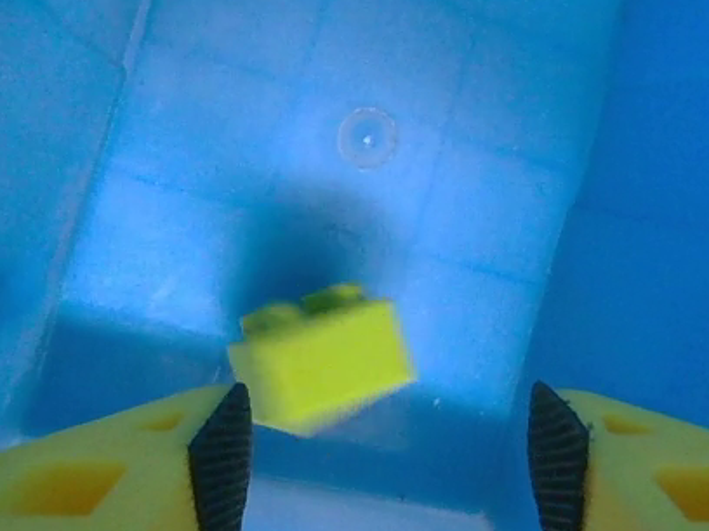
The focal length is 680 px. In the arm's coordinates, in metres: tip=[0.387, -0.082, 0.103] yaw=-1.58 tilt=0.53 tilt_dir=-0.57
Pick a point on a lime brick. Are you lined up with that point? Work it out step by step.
Lime brick: pixel (325, 356)
Going straight down, the gripper lands at: (318, 329)
Gap right in the picture ≈ 0.001 m
Gap up in the picture ≈ -0.006 m
Picture right, in the arm's axes = (cos(yaw), sin(yaw)) = (cos(-1.58), sin(-1.58)) = (-0.009, -1.000)
Picture up, in the arm's axes = (-sin(yaw), cos(yaw)) = (1.000, -0.009)
Move = gap right × picture right + gap up × picture up = 0.001 × (-0.009, -1.000) + (-0.006) × (1.000, -0.009) = (-0.006, -0.001) m
Goal = tip + move = (0.387, -0.082) + (-0.006, -0.001) = (0.381, -0.083) m
Length of the move = √((-0.006)² + (-0.001)²) = 0.006 m
Lined up (within 0.02 m)? 0.006 < 0.02, so yes
